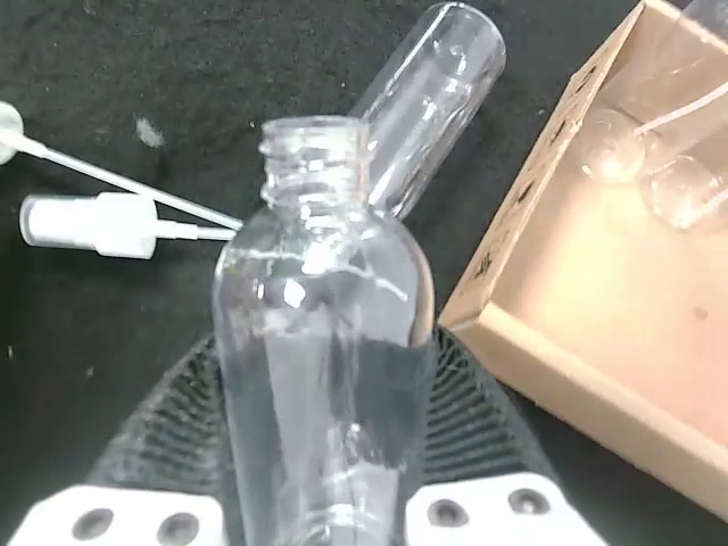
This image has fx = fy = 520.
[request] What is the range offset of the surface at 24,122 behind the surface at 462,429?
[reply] 7.9 cm
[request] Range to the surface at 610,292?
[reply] 20.8 cm
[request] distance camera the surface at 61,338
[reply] 18.2 cm
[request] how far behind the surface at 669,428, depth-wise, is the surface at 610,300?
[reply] 5.8 cm
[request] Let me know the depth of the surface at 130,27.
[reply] 20.9 cm
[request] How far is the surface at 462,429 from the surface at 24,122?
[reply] 19.3 cm
